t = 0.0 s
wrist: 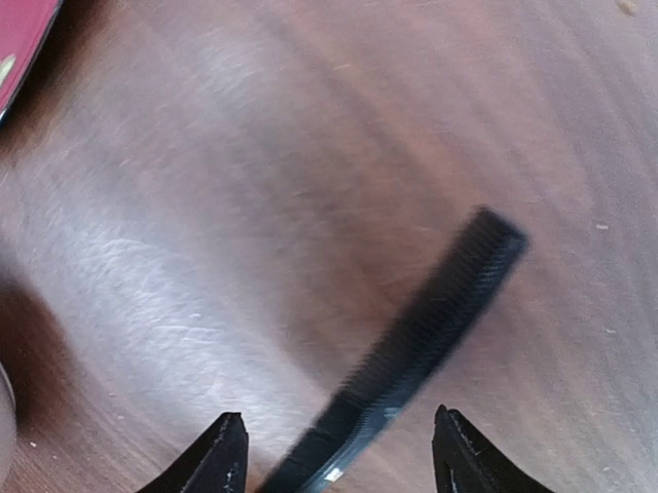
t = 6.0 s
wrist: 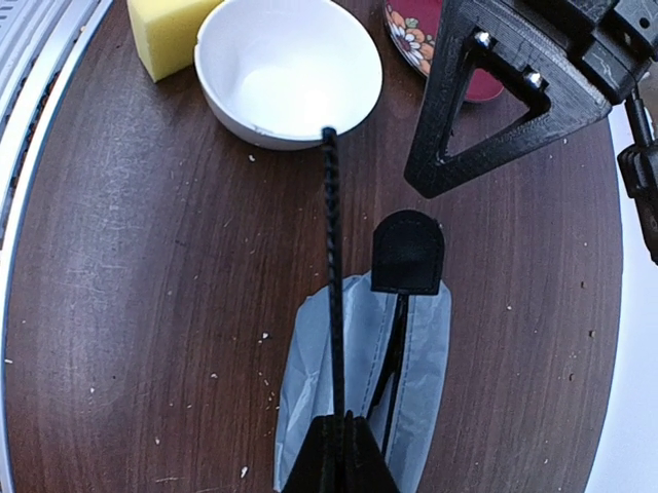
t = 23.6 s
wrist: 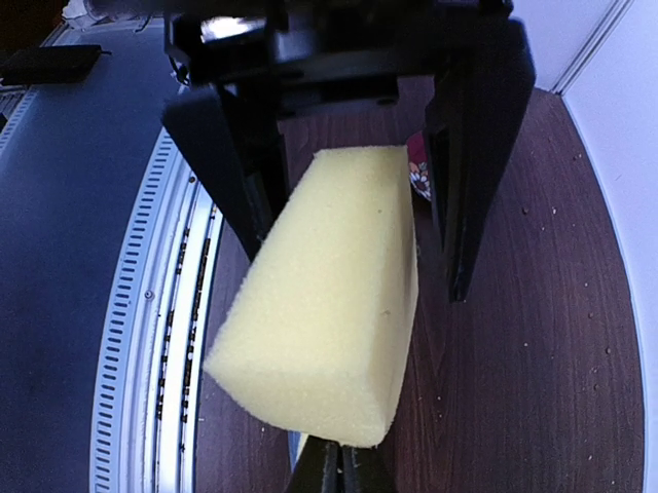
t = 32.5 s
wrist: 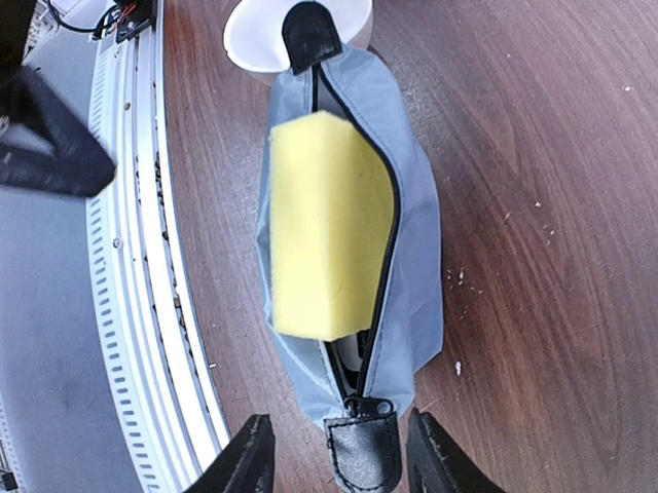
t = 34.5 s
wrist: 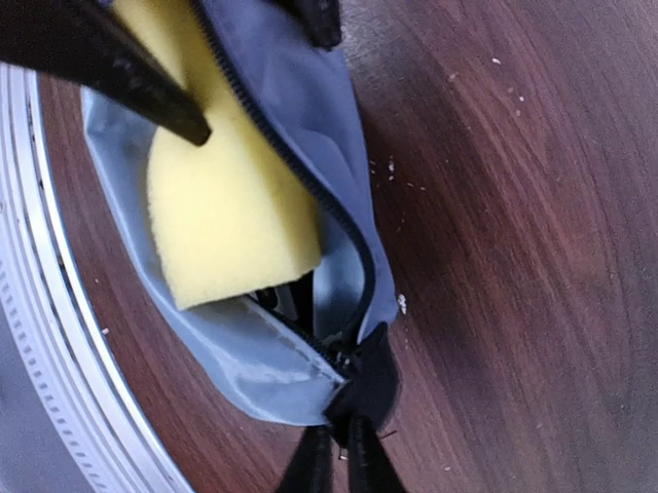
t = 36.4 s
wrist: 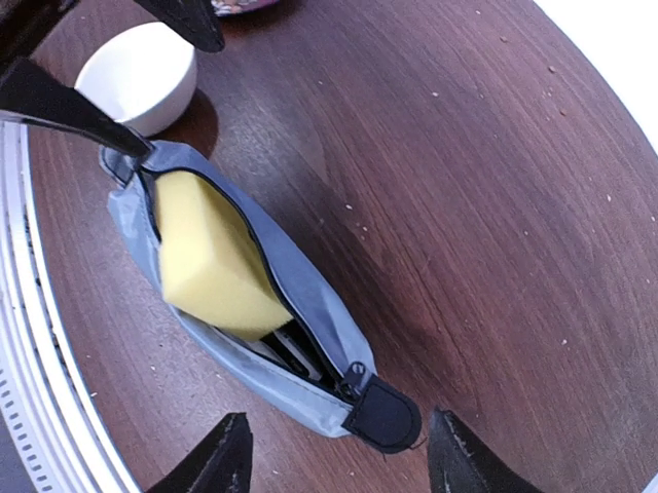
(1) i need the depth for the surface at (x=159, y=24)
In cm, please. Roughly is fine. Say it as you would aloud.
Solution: twenty-five centimetres
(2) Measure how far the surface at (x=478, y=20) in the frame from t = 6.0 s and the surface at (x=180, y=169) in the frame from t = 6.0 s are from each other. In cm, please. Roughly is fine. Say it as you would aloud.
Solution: twenty centimetres
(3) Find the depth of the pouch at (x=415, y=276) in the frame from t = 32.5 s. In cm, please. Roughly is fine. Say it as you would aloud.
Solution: fifteen centimetres
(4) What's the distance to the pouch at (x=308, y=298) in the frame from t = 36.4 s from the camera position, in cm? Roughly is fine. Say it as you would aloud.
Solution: sixteen centimetres
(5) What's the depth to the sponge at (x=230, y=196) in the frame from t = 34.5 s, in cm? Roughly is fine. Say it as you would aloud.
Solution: seven centimetres
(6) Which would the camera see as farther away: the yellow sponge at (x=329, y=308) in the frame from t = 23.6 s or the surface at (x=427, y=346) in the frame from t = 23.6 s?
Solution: the surface at (x=427, y=346) in the frame from t = 23.6 s
